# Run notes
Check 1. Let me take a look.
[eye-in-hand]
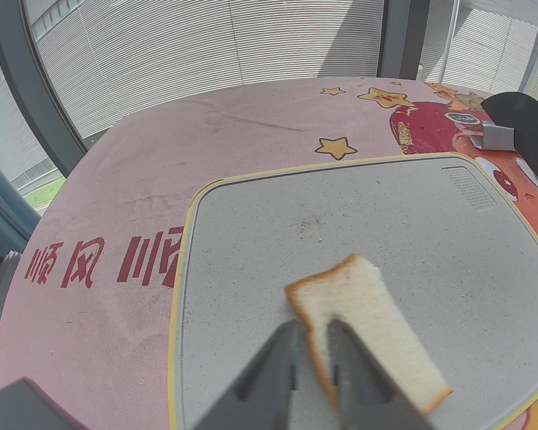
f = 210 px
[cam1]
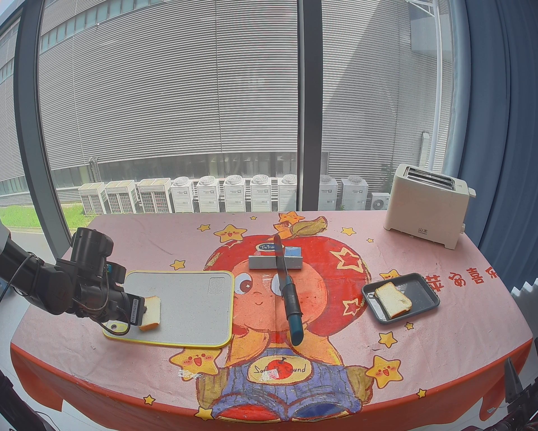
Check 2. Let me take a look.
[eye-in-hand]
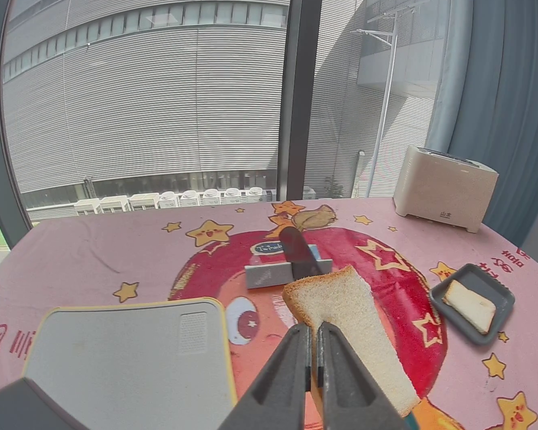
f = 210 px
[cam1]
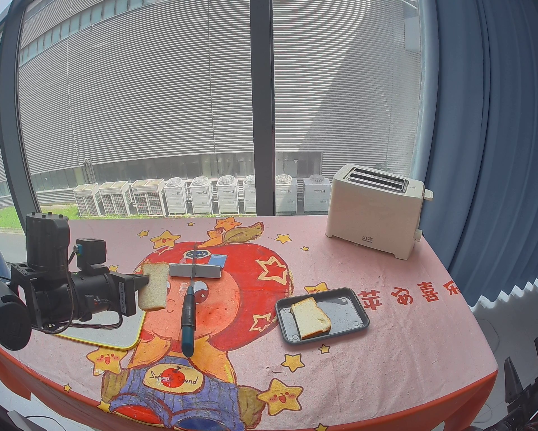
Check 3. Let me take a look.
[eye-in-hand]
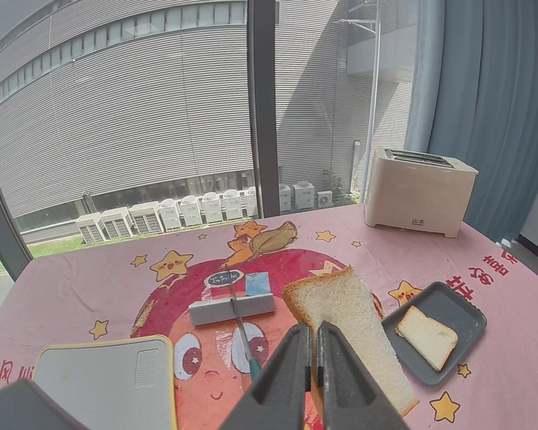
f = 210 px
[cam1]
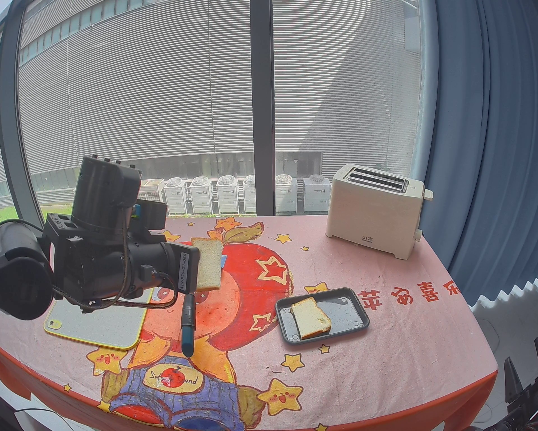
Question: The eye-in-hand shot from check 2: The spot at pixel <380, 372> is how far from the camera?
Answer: The spot at pixel <380, 372> sits 0.066 m from the camera.

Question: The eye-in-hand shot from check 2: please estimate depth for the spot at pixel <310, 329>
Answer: The distance between the lens and the spot at pixel <310, 329> is 0.074 m.

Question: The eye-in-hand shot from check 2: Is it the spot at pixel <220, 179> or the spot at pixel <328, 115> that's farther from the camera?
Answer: Comparing how far the spot at pixel <220, 179> and the spot at pixel <328, 115> are from the camera, the farther is the spot at pixel <220, 179>.

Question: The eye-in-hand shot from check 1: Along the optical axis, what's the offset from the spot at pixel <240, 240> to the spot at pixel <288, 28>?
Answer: The spot at pixel <288, 28> sits deeper in the scene than the spot at pixel <240, 240>, by 0.344 m.

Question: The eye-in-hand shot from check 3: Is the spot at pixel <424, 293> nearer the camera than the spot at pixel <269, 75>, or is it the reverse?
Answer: Of the spot at pixel <269, 75> and the spot at pixel <424, 293>, the one nearer the lens is the spot at pixel <424, 293>.

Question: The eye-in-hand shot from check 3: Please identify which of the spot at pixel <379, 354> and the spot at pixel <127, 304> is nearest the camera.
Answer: Of the spot at pixel <379, 354> and the spot at pixel <127, 304>, nearest the camera position is the spot at pixel <379, 354>.

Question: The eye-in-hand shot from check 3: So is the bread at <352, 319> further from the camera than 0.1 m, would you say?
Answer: Nope.

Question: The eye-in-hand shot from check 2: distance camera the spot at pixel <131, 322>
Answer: The photo places the spot at pixel <131, 322> at a depth of 0.212 m.

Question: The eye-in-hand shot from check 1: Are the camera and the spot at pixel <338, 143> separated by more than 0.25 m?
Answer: Nope.

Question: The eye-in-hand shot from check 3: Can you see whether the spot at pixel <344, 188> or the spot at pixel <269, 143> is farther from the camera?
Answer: Comparing the spot at pixel <344, 188> with the spot at pixel <269, 143>, the object at greater depth is the spot at pixel <344, 188>.

